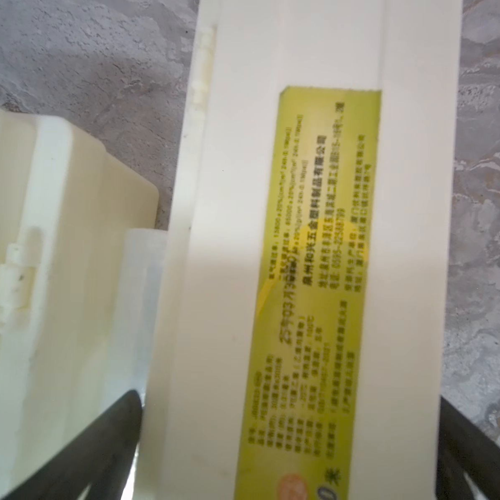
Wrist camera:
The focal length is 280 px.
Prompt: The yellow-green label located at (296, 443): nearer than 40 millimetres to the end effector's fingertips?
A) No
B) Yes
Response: B)

